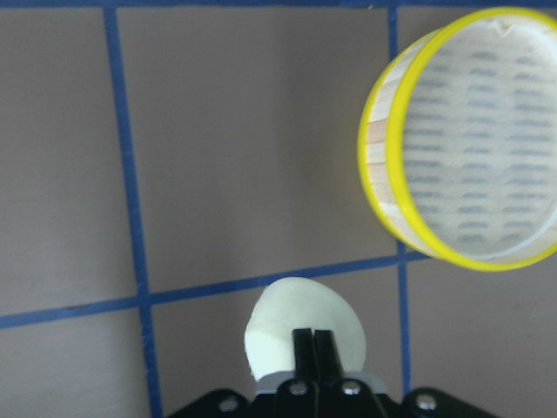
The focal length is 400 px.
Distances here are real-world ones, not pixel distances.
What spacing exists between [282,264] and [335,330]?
0.187 metres

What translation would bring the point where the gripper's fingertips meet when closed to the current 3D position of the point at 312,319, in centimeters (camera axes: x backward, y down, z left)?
(-2.3, -0.8, -0.2)

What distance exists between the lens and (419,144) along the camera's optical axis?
0.355m

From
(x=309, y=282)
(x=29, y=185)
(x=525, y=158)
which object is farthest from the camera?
(x=525, y=158)

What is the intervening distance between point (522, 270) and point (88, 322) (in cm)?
42.9

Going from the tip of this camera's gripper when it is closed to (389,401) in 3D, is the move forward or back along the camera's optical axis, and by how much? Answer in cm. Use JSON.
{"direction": "back", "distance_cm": 4.5}

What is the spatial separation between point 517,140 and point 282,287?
0.291m

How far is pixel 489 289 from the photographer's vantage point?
0.422 meters

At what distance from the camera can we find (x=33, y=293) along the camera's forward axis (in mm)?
317

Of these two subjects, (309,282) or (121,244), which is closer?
(309,282)

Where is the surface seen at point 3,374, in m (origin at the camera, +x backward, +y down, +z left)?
(-0.317, 0.131, 0.221)

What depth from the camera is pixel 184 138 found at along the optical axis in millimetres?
334

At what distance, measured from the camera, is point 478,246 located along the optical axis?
0.364 metres

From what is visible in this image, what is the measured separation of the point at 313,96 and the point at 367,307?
0.206 m

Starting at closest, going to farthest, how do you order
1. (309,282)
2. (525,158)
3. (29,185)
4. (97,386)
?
(309,282), (29,185), (97,386), (525,158)

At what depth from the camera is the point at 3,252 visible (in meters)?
0.309

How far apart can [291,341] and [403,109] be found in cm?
21.1

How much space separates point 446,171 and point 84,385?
0.361 m

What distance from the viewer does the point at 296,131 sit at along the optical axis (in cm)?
35.7

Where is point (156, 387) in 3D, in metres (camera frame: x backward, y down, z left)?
(-0.347, 0.154, 0.109)

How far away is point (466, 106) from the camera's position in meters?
0.360

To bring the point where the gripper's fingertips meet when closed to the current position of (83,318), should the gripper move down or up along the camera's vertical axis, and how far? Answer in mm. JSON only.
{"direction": "down", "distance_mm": 31}

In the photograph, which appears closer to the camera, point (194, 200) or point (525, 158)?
point (194, 200)

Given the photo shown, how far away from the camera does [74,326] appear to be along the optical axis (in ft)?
1.072

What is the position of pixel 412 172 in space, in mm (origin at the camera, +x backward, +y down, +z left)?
(-354, -31, -114)

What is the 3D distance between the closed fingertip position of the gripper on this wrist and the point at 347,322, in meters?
0.034

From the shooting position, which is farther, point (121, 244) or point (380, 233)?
point (380, 233)
